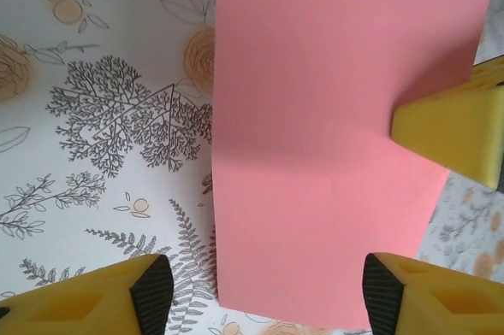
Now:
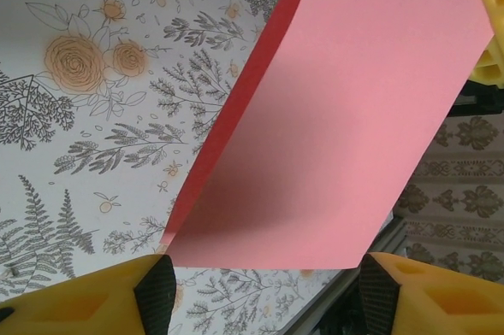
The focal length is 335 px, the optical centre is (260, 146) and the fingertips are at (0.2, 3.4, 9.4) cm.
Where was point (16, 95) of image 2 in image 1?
[159, 110]
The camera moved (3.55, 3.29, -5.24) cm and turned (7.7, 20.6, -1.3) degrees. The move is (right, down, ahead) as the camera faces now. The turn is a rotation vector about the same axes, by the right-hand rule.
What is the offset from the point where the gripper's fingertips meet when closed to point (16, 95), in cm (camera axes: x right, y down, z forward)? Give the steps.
Same point in image 1: (159, 110)
Lens distortion: small
Corrected for the turn = (159, 110) rotated by (-7.7, -20.6, 1.3) degrees = (6, 149)
Disparity in y = 149 - 95 = 54 px
Pixels from centre = 149 - 146 = 3 px
Depth = (focal length * move down - pixels from centre * move ahead) / disparity = (335 * 3.29 - 3 * (-5.24)) / 54 = (1102.15 - (-15.72)) / 54 = 1117.87 / 54 = 20.7 cm
Right of the camera ~ -15.3 cm
Down from the camera ~ -3.2 cm
From the fingertips = (right, down, depth) - fingertips = (-15.3, -3.2, 20.7) - (0.2, 3.4, 9.4) = (-15.5, -6.6, 11.3) cm
Between the fingers? no
